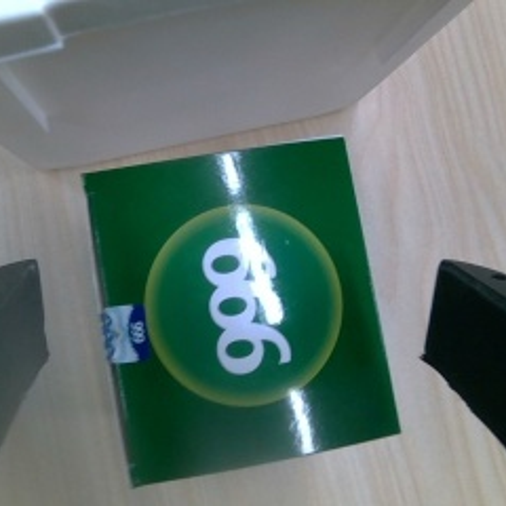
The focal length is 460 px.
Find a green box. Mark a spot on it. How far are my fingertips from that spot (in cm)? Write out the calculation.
Where the fingertips would meet: pixel (231, 279), depth: about 11.2 cm
Green box: pixel (243, 336), depth: about 12.3 cm
Ahead = object depth - fingertip depth = 12.3 - 11.2 = 1.1 cm
Right of the fingertips: about 0.4 cm
Down from the fingertips: about 1.6 cm
Total distance = sqrt(ahead^2 + right^2 + down^2) = sqrt(1.1^2 + 0.4^2 + 1.6^2) = 2.0 cm
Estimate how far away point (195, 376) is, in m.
0.12
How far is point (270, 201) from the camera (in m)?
0.13
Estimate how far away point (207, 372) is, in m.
0.12
